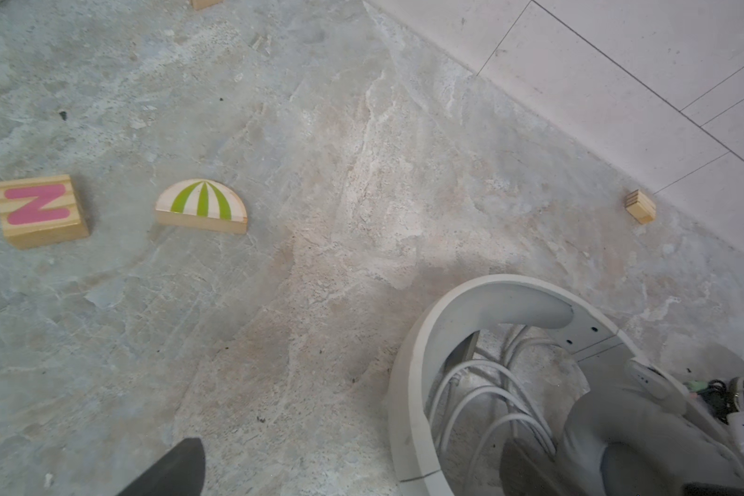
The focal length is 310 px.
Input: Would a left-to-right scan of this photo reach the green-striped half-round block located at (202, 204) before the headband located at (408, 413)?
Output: yes
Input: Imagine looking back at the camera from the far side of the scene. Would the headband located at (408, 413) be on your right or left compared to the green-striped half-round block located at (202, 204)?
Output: left
